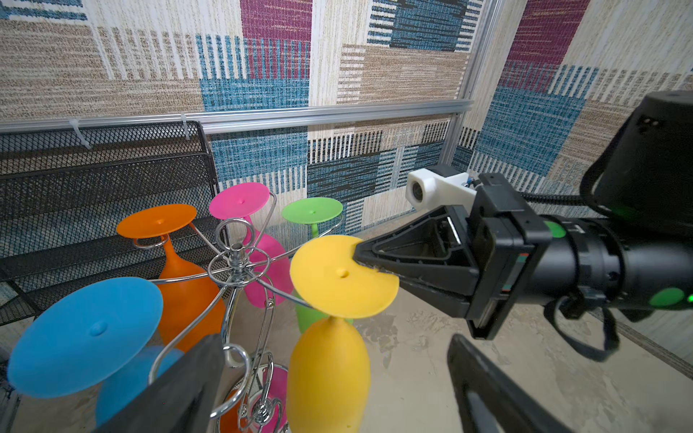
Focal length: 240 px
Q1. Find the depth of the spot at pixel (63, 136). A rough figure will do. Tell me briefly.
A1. Estimated at 33 centimetres.

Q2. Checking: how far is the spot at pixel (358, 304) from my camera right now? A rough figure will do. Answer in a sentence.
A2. It's 15 centimetres away.

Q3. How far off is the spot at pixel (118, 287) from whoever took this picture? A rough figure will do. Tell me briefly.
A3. 18 centimetres, roughly.

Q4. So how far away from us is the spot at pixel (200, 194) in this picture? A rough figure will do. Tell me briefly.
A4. Estimated at 48 centimetres.

